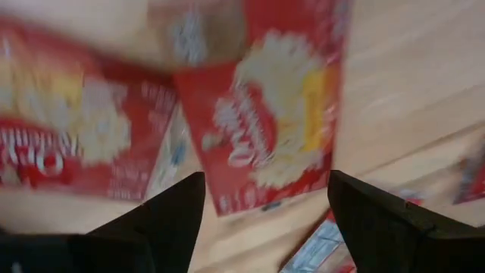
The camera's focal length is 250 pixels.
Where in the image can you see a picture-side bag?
(273, 130)
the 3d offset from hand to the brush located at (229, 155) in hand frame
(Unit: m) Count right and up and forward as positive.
Not in this picture.
